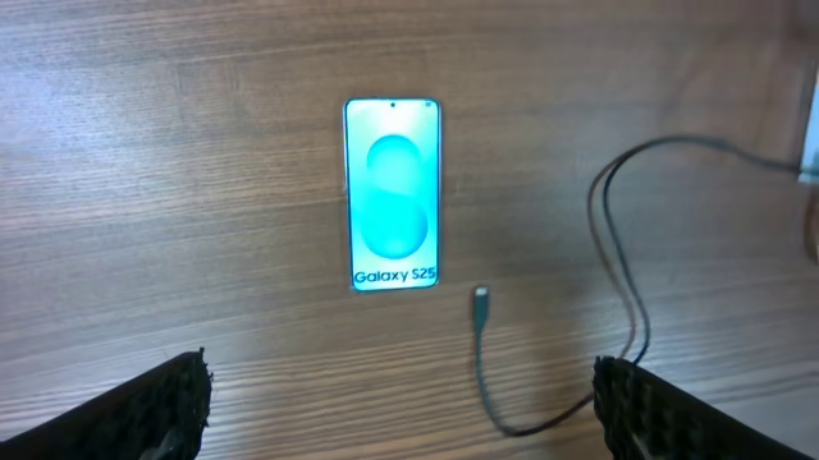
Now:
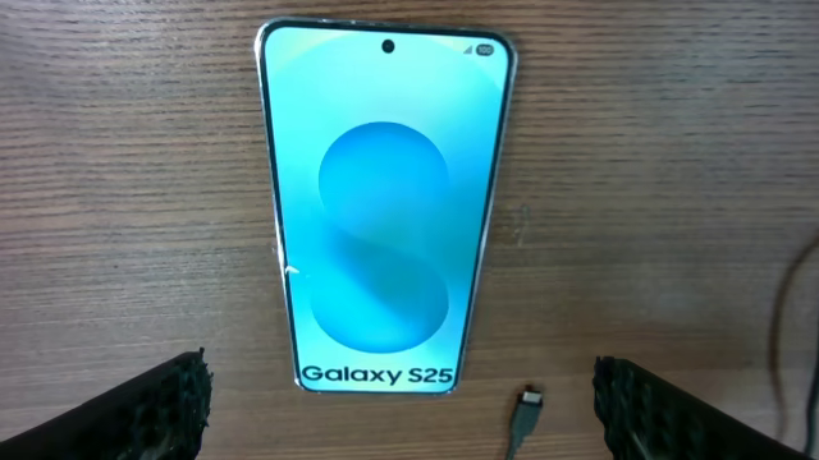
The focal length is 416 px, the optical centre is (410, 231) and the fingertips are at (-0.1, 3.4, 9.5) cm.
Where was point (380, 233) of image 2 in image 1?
[394, 186]
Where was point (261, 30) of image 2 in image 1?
[345, 101]
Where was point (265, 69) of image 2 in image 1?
[346, 116]
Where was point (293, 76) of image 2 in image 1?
[357, 118]
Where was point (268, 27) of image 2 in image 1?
[348, 100]
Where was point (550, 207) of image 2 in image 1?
[467, 173]
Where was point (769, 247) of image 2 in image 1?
[573, 190]
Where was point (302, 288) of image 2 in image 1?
[357, 219]
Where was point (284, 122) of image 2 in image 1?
[353, 137]
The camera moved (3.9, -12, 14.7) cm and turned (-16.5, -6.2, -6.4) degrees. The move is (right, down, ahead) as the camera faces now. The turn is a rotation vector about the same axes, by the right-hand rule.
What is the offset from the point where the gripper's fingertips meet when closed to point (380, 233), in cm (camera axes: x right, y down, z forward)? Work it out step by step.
Same point in image 1: (394, 186)
Lens distortion: small
Corrected for the turn = (394, 186) rotated by (16.5, 6.2, 6.4) degrees = (452, 58)
Parallax in y = 58 - 233 = -175 px
Pixels from centre = 58 - 231 = -173 px
Depth = (focal length * move down - pixels from centre * move ahead) / parallax = (416 * (-12) - (-173) * 14.7) / (-175) = (-4992 - (-2543.1)) / (-175) = -2448.9 / (-175) = 14.0 cm
Right of the camera = (x - centre x) * depth / focal length = (380 - 410) * 14.0 / 416 = -1.0 cm
Down from the camera = (y - centre y) * depth / focal length = (233 - 231) * 14.0 / 416 = 0.1 cm
From the fingertips = (right, down, depth) - fingertips = (-1.0, 0.1, 14.0) - (-0.1, 3.4, 9.5) = (-0.9, -3.3, 4.5) cm
Between the fingers? no
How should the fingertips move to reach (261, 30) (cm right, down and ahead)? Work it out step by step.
Same point in image 1: (345, 101)
Lens distortion: small
Corrected for the turn = (345, 101) rotated by (16.5, 6.2, 6.4) degrees = (409, -51)
Parallax in x = 409 - 261 = 148 px
Pixels from centre = 409 - 410 = -1 px
Depth = (focal length * move right - pixels from centre * move ahead) / parallax = (416 * 3.9 - (-1) * 14.7) / 148 = (1622.4 - (-14.7)) / 148 = 1637.1 / 148 = 11.1 cm
Right of the camera = (x - centre x) * depth / focal length = (261 - 410) * 11.1 / 416 = -4.0 cm
Down from the camera = (y - centre y) * depth / focal length = (30 - 231) * 11.1 / 416 = -5.4 cm
From the fingertips = (right, down, depth) - fingertips = (-4.0, -5.4, 11.1) - (-0.1, 3.4, 9.5) = (-3.9, -8.8, 1.6) cm
Between the fingers? no
